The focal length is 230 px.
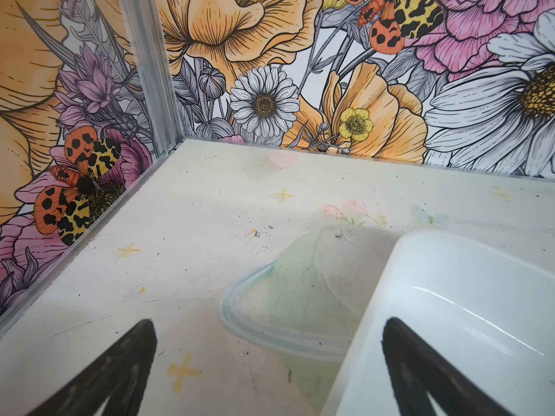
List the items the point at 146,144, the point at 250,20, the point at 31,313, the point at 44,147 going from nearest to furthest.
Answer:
the point at 31,313 → the point at 44,147 → the point at 250,20 → the point at 146,144

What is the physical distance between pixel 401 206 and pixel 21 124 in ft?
1.477

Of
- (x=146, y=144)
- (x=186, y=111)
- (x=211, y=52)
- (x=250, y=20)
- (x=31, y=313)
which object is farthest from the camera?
(x=186, y=111)

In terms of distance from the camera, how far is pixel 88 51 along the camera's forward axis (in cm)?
28.8

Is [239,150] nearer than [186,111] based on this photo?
Yes

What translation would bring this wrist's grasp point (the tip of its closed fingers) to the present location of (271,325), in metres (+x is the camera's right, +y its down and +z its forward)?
(-0.002, 0.045, 0.106)

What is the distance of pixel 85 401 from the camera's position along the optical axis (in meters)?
0.060

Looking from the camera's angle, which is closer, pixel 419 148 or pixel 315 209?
pixel 315 209

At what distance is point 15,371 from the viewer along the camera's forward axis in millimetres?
168

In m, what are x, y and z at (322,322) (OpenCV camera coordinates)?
(0.038, 0.092, 0.205)

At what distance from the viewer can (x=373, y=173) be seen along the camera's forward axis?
38.5 centimetres

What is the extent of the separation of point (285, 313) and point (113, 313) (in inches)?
5.87

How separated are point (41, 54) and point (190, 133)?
0.258 metres

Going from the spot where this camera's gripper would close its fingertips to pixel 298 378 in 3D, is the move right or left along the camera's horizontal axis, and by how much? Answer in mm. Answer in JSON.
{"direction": "right", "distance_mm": 19}

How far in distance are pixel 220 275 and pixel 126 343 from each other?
157 mm

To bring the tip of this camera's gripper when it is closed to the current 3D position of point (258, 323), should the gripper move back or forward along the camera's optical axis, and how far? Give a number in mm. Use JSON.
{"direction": "forward", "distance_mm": 107}

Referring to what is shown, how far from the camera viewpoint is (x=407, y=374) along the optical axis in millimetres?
87

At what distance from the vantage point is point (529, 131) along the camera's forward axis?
392mm

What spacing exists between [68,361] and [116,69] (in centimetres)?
35.1

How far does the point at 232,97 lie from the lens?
0.427 m

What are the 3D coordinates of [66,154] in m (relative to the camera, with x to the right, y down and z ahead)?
(-0.262, -0.063, 0.280)

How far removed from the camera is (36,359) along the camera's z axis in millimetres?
174

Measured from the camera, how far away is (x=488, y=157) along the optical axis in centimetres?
42.7

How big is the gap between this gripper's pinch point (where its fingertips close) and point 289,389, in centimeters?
10.4

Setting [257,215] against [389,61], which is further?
[389,61]

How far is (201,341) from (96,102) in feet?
1.068

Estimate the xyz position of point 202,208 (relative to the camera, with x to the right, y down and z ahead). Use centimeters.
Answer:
(-9.9, 0.0, 30.3)
